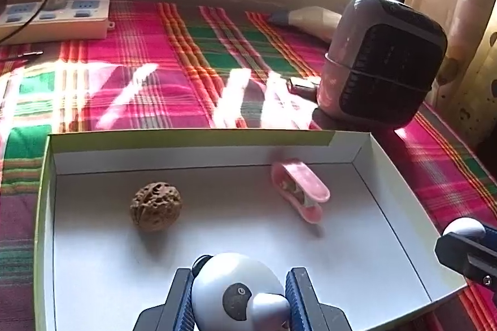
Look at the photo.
**If a divider were set up midway between the pink clip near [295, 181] and the white power strip, which compartment would the white power strip end up in, from the camera's view: left or right?
(A) right
(B) left**
(B) left

**If a laser pointer's dot moved from the pink clip to the white power strip on a screen displaying this picture, would it travel left or right?
(A) left
(B) right**
(A) left

**Would panning the wrist camera slightly right bring the walnut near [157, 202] nearer the image centre?
(A) yes
(B) no**
(B) no

